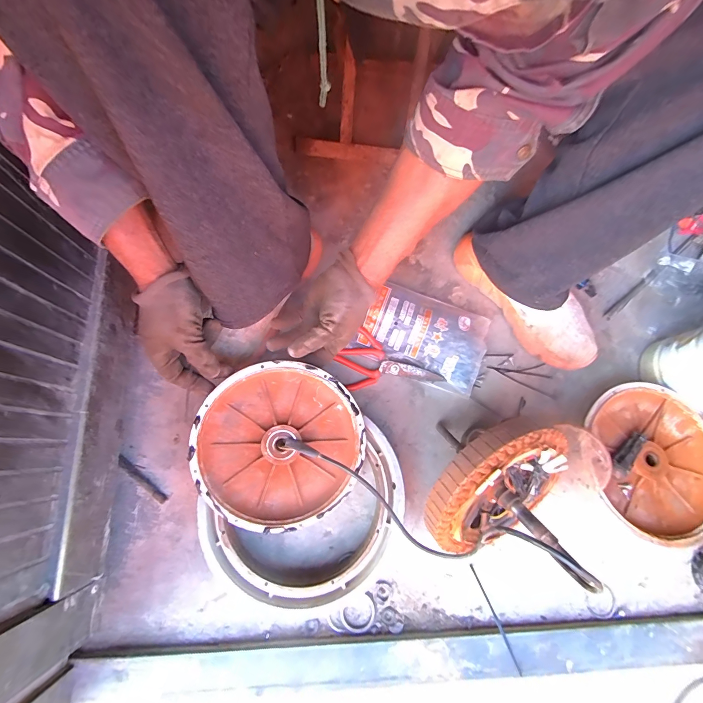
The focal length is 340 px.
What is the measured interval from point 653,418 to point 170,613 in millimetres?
722

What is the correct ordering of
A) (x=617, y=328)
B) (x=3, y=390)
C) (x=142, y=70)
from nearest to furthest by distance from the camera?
(x=142, y=70) → (x=3, y=390) → (x=617, y=328)

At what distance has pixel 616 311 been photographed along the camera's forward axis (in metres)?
0.578

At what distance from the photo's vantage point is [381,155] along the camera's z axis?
63.3 centimetres

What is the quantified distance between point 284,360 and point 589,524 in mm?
512

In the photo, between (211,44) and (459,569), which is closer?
(211,44)

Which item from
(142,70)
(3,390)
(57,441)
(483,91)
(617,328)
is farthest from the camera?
(617,328)

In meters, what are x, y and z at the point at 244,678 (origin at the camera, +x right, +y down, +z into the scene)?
(-0.124, 0.381, 0.392)

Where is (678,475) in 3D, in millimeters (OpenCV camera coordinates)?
(476, 181, 489)

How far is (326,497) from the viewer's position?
462 mm

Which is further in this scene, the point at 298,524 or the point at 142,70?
the point at 298,524

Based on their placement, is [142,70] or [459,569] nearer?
[142,70]

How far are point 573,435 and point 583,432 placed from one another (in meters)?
0.013

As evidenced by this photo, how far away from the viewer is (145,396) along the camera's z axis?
50.7 cm

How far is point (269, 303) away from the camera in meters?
0.435

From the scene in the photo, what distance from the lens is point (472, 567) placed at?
46.2 centimetres

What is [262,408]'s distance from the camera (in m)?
0.446

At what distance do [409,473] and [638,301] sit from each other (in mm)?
508

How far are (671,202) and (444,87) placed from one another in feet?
0.815

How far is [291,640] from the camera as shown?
42.3cm

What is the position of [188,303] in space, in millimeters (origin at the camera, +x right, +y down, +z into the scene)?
(-179, -53, 370)

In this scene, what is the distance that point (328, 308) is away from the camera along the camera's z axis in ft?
1.334

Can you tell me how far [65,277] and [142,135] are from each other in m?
0.278
